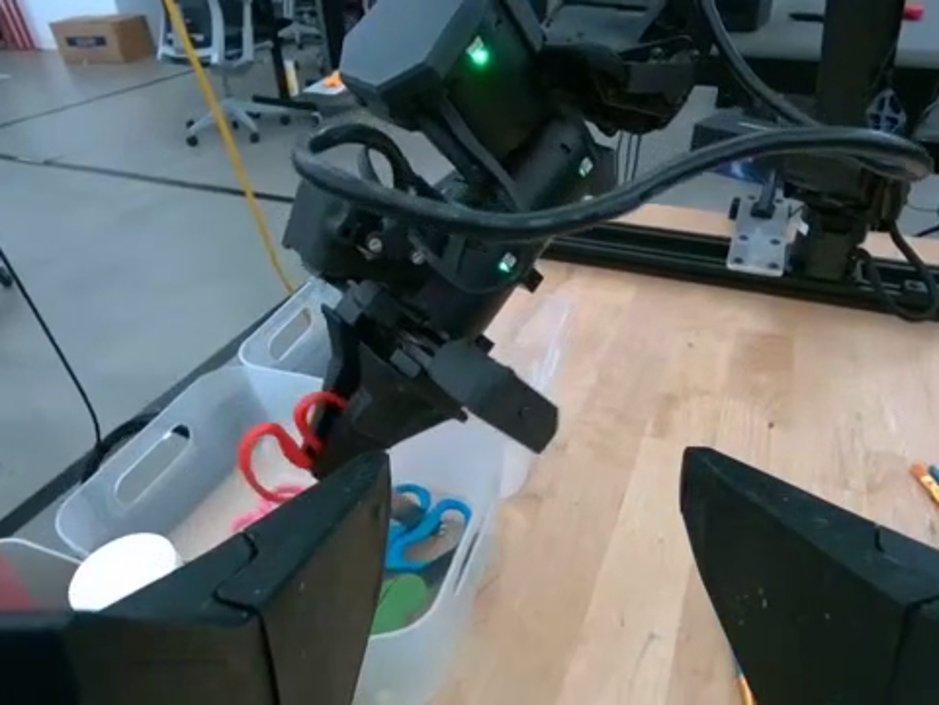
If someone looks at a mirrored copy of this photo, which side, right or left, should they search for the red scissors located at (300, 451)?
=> right
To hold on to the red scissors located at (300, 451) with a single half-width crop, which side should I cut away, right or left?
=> right
